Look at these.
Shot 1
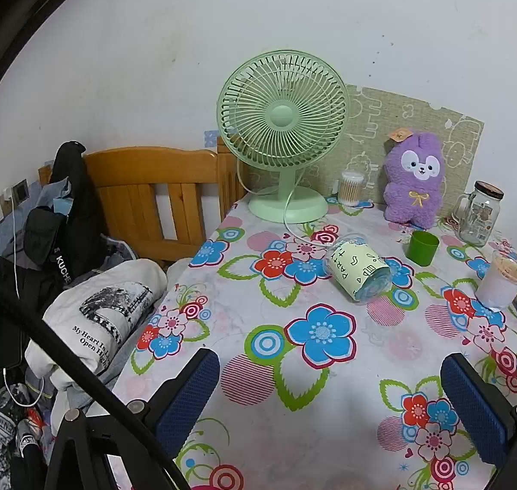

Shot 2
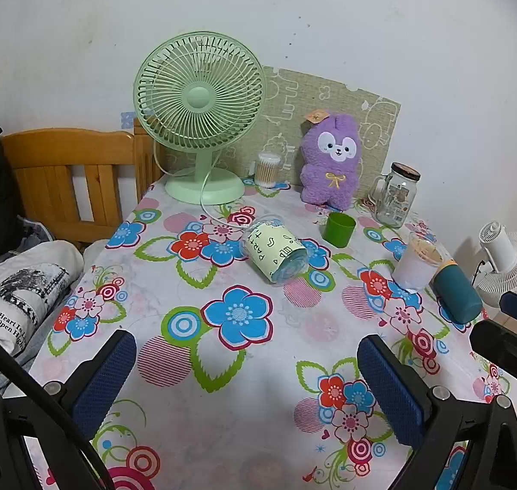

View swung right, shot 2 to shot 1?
no

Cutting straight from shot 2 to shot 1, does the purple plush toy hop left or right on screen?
right

